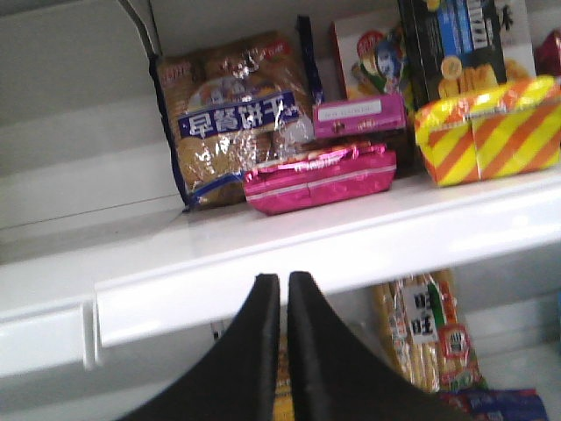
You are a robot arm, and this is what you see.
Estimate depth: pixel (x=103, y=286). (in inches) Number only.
10.3

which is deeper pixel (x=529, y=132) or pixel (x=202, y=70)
pixel (x=202, y=70)

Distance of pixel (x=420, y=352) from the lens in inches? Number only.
22.0

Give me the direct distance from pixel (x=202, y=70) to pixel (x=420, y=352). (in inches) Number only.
17.5

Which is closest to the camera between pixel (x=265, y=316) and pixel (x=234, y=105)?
pixel (x=265, y=316)

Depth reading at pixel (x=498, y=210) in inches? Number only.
9.9

